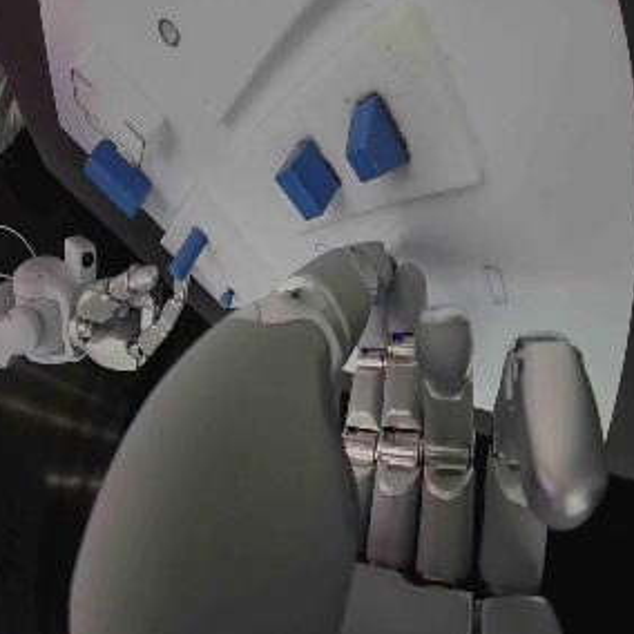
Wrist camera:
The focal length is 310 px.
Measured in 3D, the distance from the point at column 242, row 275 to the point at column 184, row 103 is 12 centimetres.
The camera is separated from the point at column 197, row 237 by 23 centimetres.
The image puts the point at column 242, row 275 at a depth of 25 centimetres.
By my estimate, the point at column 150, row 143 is 17 centimetres from the camera.
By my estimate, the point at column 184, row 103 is 15 centimetres from the camera.
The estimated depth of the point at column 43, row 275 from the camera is 28 centimetres.
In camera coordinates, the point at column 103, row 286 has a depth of 29 centimetres.
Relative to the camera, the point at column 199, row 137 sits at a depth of 17 centimetres.
